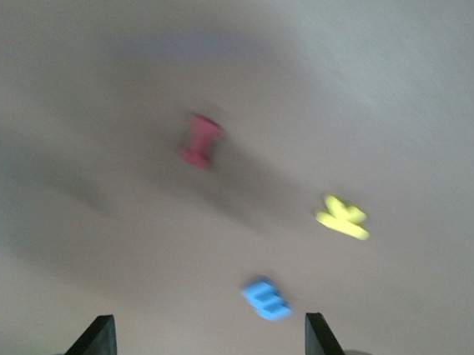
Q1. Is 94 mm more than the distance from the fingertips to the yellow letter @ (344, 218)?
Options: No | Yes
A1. No

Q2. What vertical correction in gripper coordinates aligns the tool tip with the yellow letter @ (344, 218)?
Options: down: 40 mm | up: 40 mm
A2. up: 40 mm

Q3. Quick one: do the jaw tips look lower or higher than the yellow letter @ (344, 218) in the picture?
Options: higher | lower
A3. lower

